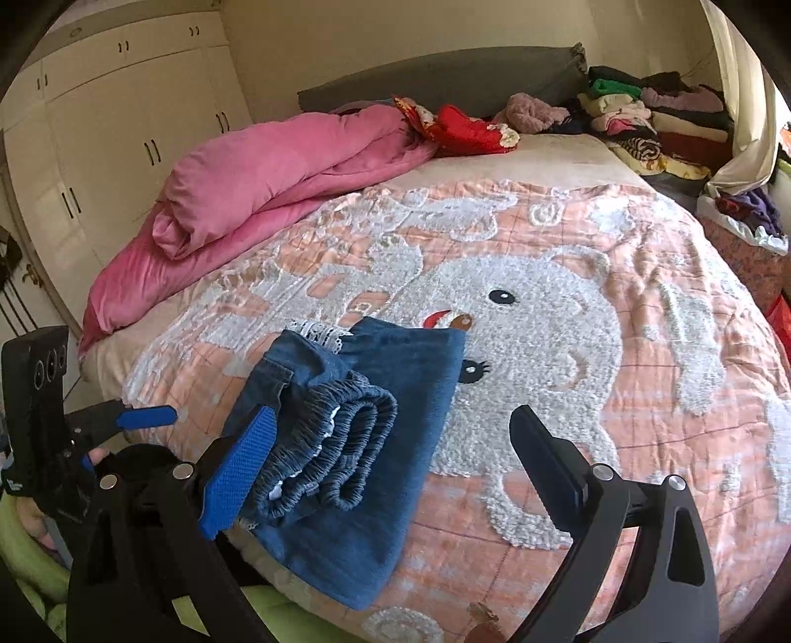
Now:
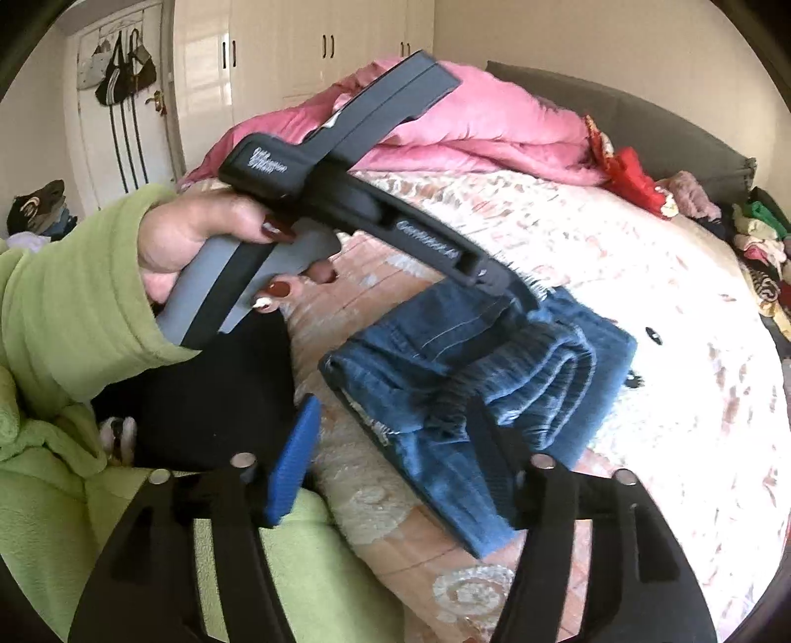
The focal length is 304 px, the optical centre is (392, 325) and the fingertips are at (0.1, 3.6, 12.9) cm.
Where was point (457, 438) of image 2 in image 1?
[292, 518]
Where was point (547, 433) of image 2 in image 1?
[341, 496]
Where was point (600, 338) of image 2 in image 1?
[413, 355]
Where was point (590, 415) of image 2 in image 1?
[416, 447]
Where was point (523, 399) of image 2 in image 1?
[320, 468]
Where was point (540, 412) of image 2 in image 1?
[333, 479]
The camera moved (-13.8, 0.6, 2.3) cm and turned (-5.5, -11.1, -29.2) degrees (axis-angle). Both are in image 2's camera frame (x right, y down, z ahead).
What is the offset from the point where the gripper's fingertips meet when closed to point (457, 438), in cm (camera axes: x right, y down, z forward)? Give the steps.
Match in image 1: (292, 518)
Lens distortion: too large to triangulate
Depth: about 18.7 cm
Right of the camera: about 4.2 cm
Down from the camera: about 7.4 cm
From the fingertips = (right, down, depth) - fingertips = (4.2, 7.4, 18.7) - (0.1, 3.6, 12.9) = (4.1, 3.8, 5.8) cm
Would the fingertips close on that exact spot? no
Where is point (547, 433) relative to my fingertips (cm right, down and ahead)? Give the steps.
Match in image 1: (341, 496)
Lens distortion: too large to triangulate
Depth: about 17.3 cm
Right of the camera: about 10.2 cm
Down from the camera: about 7.2 cm
From the fingertips = (right, down, depth) - fingertips = (10.2, 7.2, 17.3) - (0.1, 3.6, 12.9) = (10.1, 3.6, 4.4) cm
Would the fingertips close on that exact spot? no
